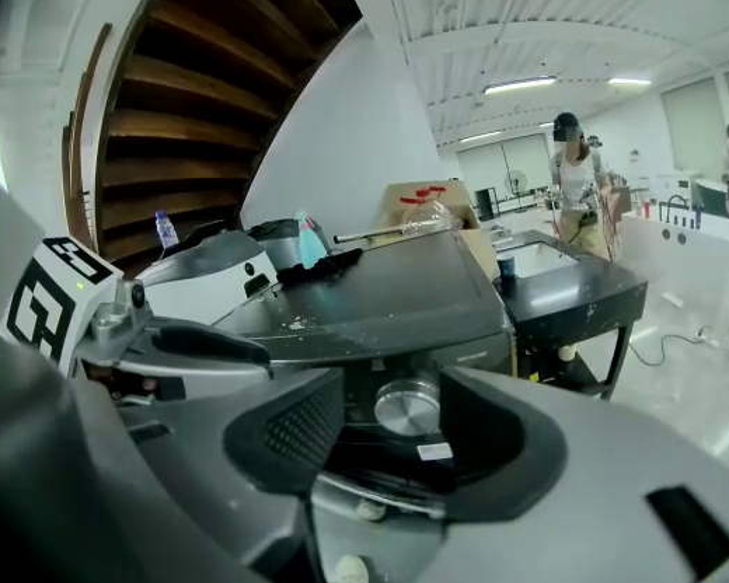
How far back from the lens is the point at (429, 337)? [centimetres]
18.3 cm.
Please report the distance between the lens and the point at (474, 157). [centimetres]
467.7 cm.
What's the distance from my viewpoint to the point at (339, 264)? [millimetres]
604 mm.
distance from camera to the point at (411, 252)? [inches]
19.1 in.
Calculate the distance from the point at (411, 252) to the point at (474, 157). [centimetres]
623.3 cm.
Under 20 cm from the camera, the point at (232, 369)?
Yes.
